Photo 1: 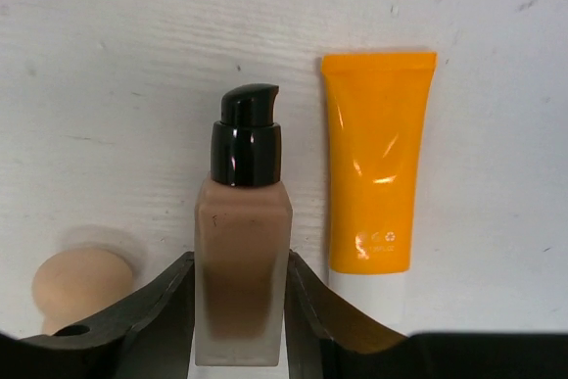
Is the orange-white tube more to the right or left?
right
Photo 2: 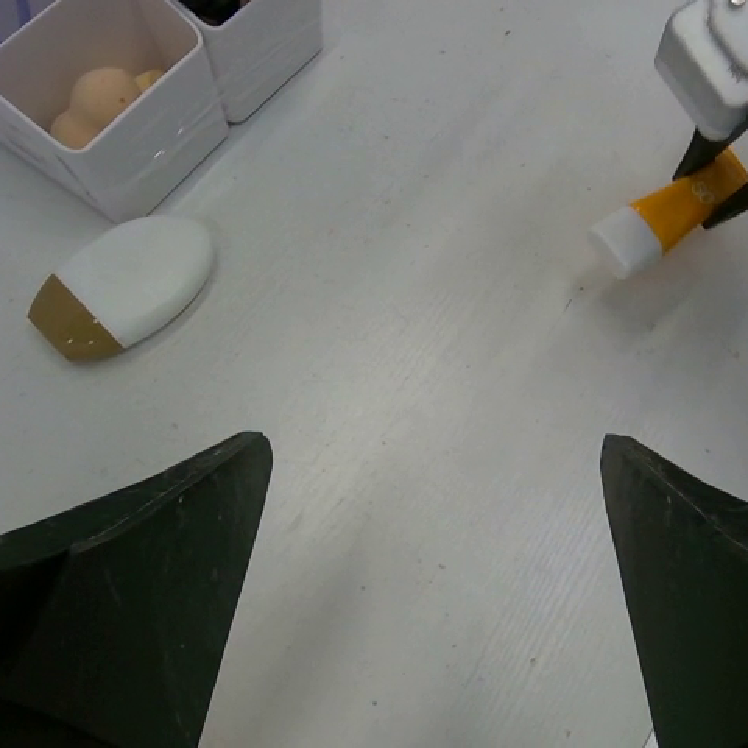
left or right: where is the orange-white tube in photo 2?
right
